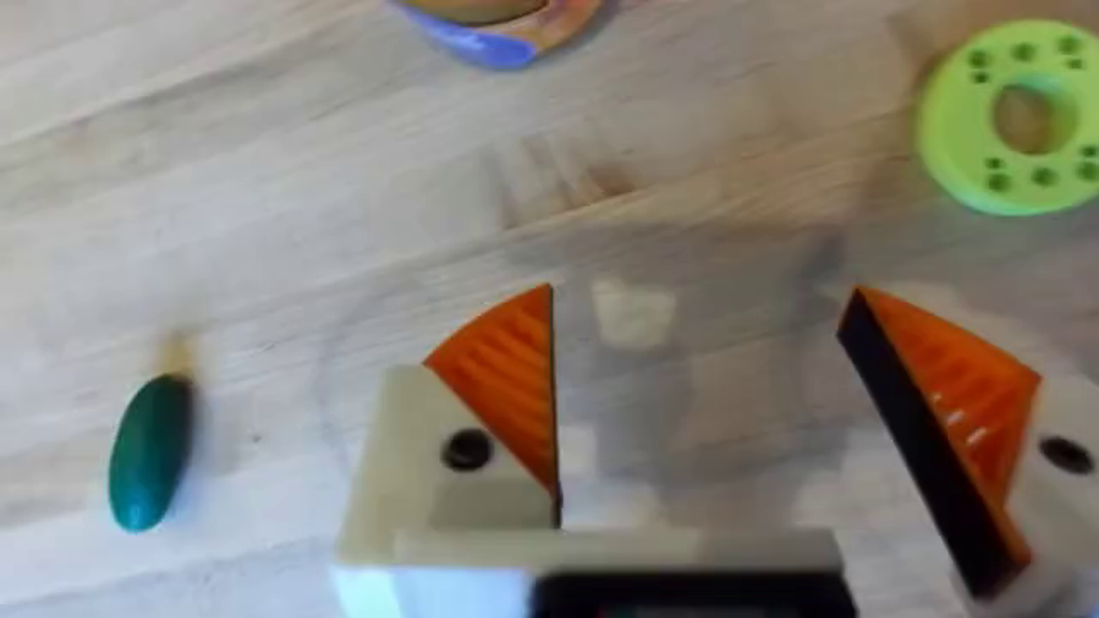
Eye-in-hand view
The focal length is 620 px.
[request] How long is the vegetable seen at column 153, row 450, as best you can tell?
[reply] Around 11.3 cm
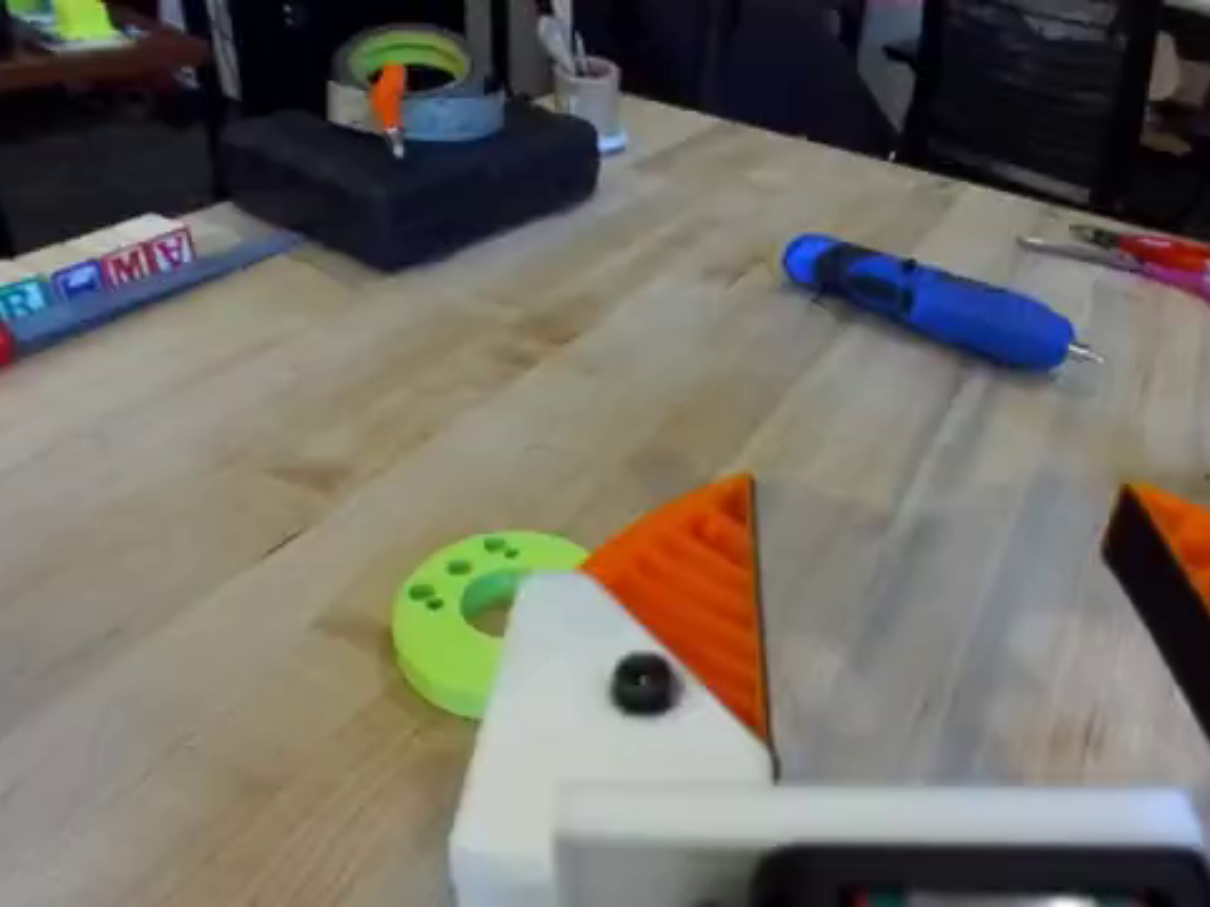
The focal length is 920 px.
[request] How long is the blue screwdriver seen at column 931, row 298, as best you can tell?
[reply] Around 22.7 cm
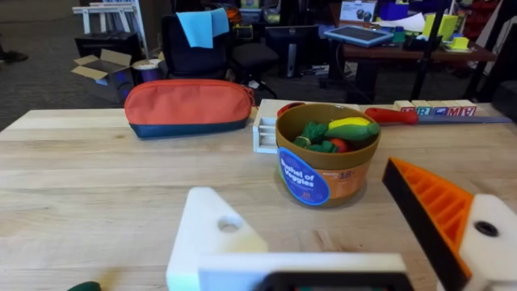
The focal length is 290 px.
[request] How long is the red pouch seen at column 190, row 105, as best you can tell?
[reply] Around 24.4 cm
